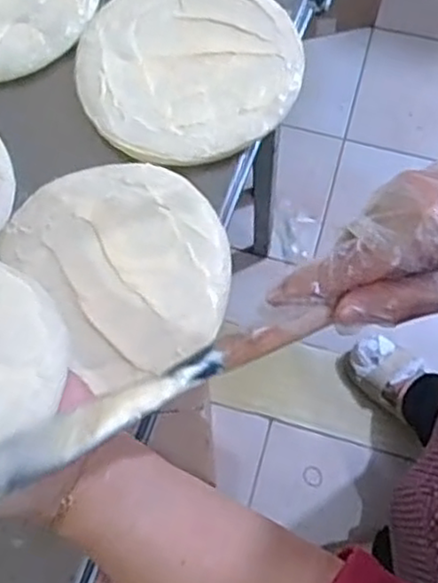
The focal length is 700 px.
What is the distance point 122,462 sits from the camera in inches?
13.61

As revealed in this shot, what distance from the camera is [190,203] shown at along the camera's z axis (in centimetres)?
57.6

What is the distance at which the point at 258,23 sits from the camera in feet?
2.084

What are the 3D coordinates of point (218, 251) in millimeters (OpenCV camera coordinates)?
(0, -33, 567)

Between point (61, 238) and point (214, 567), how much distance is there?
331 mm

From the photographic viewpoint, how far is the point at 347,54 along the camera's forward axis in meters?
1.540

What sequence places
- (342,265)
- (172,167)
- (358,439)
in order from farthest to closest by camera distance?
1. (358,439)
2. (172,167)
3. (342,265)

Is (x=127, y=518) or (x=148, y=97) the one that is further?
(x=148, y=97)

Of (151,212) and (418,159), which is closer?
(151,212)

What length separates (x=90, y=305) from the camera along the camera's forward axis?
56.0 centimetres

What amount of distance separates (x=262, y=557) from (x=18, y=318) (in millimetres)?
162

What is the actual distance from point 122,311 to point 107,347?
0.100 feet

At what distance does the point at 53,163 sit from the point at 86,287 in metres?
0.130

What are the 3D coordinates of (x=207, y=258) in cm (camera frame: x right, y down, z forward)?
(-0.9, -2.7, 56.3)

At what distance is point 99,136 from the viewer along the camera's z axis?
626mm

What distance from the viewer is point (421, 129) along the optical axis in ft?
4.937

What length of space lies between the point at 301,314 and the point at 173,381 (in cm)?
6.8

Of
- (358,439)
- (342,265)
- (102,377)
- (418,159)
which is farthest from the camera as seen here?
(418,159)

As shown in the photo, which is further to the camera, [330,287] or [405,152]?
[405,152]

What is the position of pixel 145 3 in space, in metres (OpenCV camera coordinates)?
(-0.070, -0.275, 0.650)

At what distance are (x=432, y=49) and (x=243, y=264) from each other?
67.9 centimetres

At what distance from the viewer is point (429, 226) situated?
0.986 ft

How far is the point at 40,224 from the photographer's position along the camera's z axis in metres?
0.585
